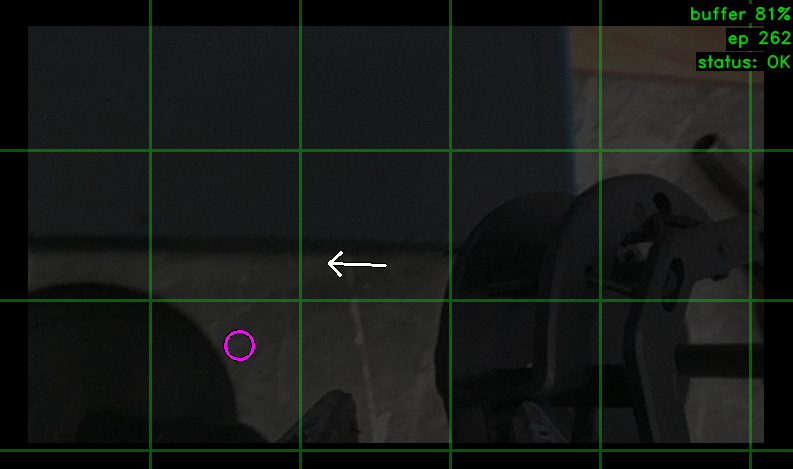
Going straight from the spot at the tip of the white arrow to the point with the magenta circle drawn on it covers 2.2 inches.
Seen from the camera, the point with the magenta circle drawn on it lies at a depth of 14.3 inches.
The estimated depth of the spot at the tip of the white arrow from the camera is 15.3 inches.
